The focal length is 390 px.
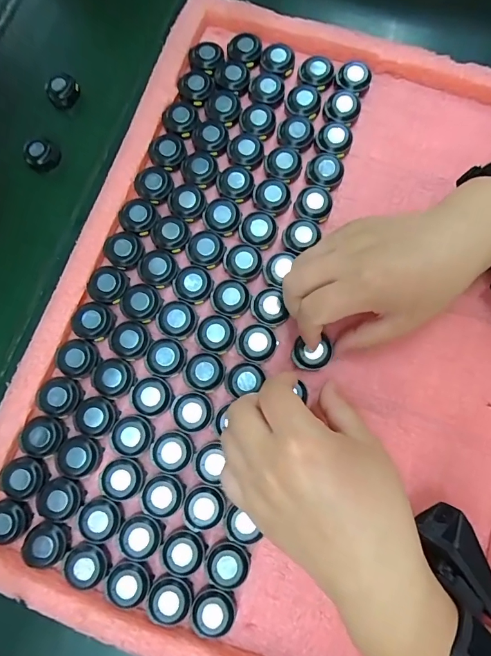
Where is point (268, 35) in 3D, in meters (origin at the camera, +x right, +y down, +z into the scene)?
(0.021, -0.262, 0.352)

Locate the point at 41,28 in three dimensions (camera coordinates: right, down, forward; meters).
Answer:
(-0.394, -0.580, 0.764)

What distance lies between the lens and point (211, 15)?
352mm

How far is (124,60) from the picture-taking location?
830 millimetres

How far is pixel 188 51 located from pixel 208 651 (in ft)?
1.53

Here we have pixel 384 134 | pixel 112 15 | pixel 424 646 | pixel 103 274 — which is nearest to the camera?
pixel 424 646

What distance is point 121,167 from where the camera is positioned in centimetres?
32.0

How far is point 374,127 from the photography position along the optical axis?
1.103ft

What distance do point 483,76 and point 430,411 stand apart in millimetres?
281

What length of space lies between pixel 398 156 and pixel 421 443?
23.5 cm

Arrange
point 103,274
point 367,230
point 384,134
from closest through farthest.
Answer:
point 367,230 < point 103,274 < point 384,134

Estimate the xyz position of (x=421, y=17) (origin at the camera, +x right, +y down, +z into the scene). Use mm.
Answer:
(179, -317, 402)

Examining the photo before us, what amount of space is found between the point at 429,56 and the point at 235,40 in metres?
0.17

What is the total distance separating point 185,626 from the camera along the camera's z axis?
265 millimetres

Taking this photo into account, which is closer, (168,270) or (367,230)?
(367,230)

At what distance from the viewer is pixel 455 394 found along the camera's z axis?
29.3 centimetres

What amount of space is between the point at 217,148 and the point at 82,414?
0.24 m

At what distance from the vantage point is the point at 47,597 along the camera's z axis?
0.26 m

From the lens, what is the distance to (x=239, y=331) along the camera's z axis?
304 millimetres

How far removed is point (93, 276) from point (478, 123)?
0.35m

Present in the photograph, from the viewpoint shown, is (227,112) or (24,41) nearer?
(227,112)

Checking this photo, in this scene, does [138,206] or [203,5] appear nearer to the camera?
[138,206]

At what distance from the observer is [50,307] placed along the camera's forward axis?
11.76 inches
